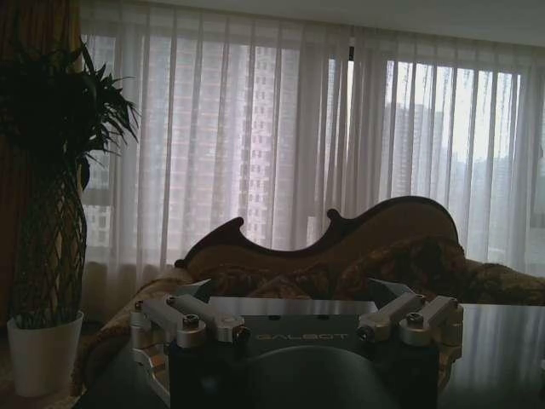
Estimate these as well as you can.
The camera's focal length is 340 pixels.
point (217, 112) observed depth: 2.44 m
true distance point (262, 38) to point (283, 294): 1.88 m
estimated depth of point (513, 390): 0.41 m
